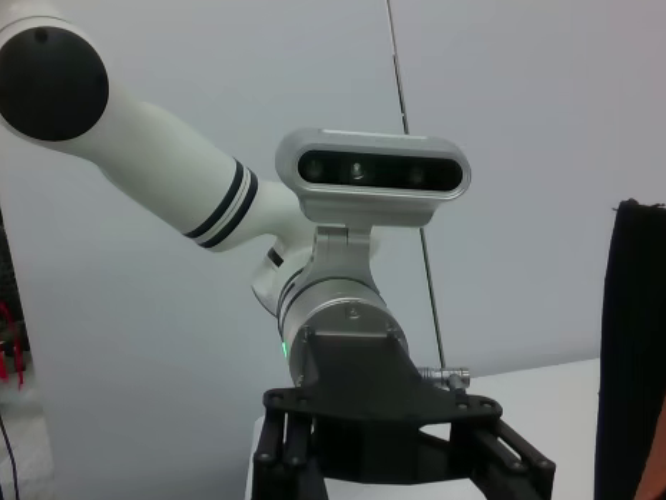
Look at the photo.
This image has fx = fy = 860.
How far is the spot at 76,165 from where the picture was taken? Report lengths in cm. Just the number.
80.4

How far is the spot at 565,330 from where the picture was taken? Report lengths in cm. Just the number.
84.7

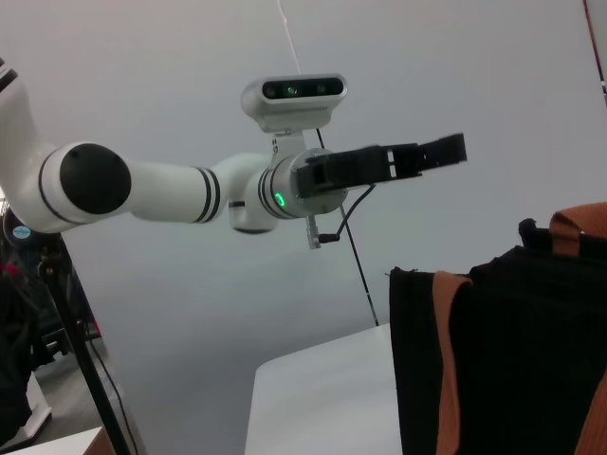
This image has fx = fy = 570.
How far is the spot at 50,265 from where the picture was taken? Report lengths in cm. Just the number.
153.5

How far is the spot at 441,58 from where the picture was taken? Report lengths in cm. Just the number.
78.6

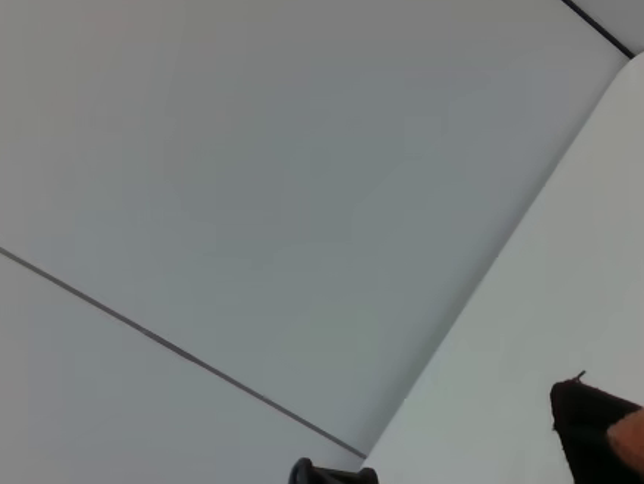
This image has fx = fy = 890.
How far is the spot at 218,425 from where the picture was taken? Report lengths in cm. Just the number.
69.7

How far is the spot at 415,247 from where the picture was taken? Report lengths in cm. Just the number.
72.5

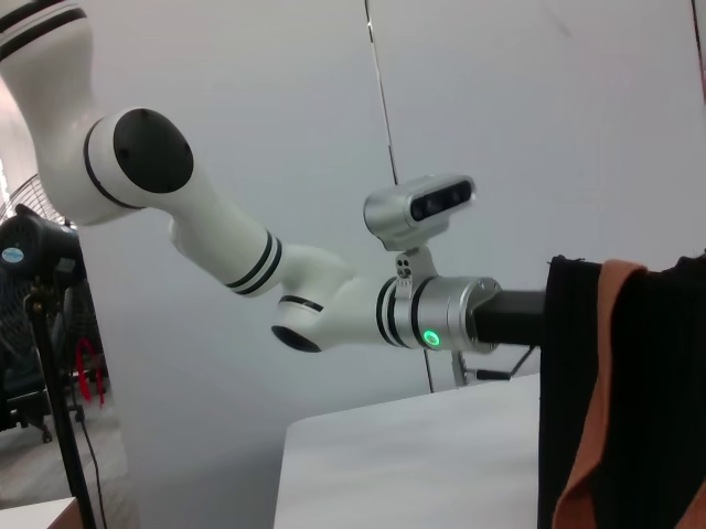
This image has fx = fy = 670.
How far is the spot at 44,306 from where the picture was taken? Report lengths in cm. Just the number.
151.3

How far is the spot at 127,425 from where the picture was taken? Report lengths in cm. Just the number.
82.8

